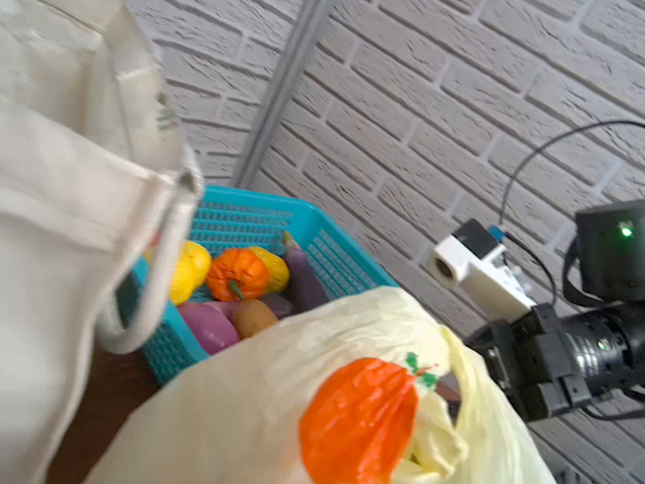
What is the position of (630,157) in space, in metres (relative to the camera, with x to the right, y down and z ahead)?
(0.406, -0.101, 0.577)

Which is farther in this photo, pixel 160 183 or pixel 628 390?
pixel 628 390

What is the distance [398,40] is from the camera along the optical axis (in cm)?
70.7

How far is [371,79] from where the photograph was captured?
73.3 cm

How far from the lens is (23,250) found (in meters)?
0.163

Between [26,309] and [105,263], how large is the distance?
4.2cm

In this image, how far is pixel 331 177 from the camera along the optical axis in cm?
79.0

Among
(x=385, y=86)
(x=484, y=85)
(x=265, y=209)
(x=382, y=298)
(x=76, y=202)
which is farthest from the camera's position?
(x=385, y=86)

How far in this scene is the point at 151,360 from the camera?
39.5cm

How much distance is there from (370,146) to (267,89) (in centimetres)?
21.4

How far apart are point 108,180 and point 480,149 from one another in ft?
1.999

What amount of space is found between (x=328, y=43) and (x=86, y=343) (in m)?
0.696

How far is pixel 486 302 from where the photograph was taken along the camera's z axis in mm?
334

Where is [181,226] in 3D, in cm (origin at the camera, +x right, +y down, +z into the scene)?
(-7.1, -0.7, 21.6)

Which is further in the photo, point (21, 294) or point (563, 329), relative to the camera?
point (563, 329)

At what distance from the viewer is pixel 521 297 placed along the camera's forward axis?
1.009 feet

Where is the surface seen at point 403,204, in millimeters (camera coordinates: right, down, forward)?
(136, -56, 732)

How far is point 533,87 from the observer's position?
2.041 ft

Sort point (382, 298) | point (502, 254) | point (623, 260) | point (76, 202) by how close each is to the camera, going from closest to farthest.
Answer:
point (76, 202)
point (382, 298)
point (623, 260)
point (502, 254)

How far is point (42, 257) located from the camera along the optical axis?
0.166 meters

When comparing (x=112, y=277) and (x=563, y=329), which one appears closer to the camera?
(x=112, y=277)

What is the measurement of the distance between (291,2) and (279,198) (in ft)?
1.041

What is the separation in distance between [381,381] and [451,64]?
2.018ft
